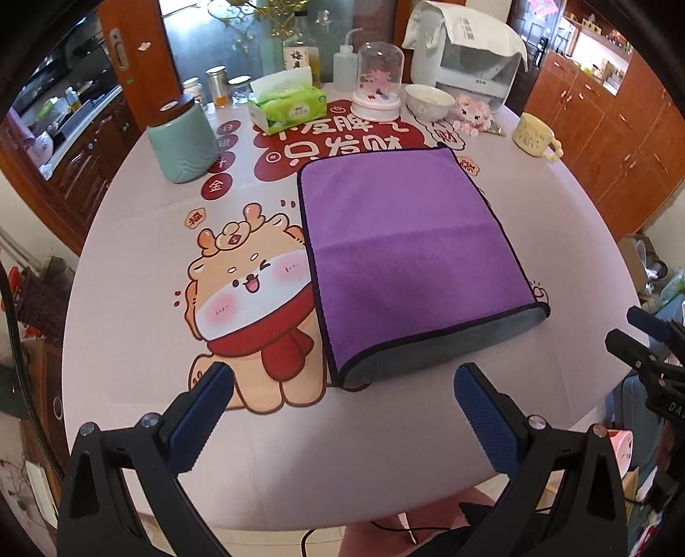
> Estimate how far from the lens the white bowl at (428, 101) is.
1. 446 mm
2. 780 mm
1
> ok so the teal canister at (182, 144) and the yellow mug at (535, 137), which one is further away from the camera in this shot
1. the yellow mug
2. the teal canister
1
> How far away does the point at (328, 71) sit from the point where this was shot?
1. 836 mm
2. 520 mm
2
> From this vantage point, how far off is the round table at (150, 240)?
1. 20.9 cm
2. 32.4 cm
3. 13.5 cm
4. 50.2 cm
2
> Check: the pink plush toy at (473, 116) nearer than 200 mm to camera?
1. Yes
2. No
2
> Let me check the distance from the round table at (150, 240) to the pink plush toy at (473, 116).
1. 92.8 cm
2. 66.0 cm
2
